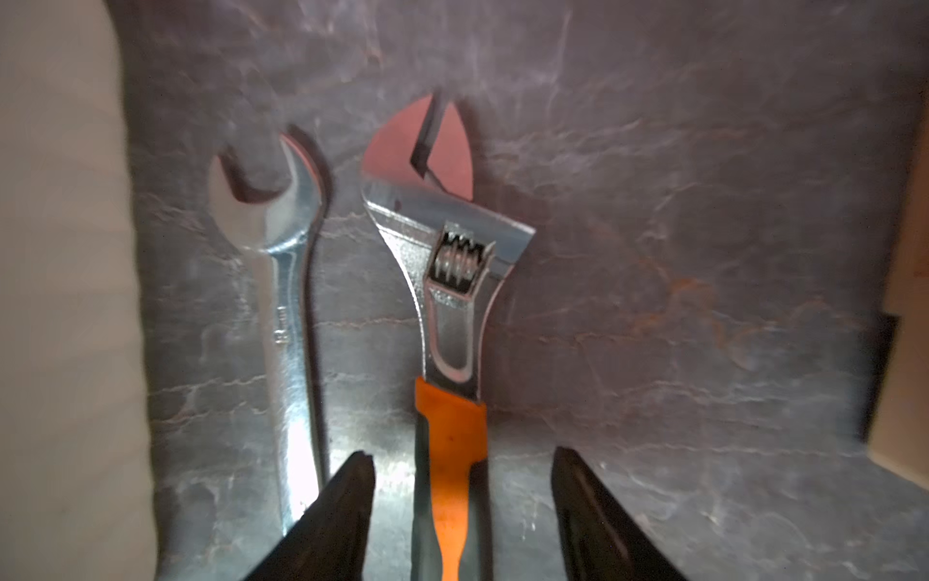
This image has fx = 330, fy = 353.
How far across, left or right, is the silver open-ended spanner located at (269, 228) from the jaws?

Approximately 6.2 cm to the left.

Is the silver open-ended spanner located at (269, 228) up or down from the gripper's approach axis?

You'd move up.

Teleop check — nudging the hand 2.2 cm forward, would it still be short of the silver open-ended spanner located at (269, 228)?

yes

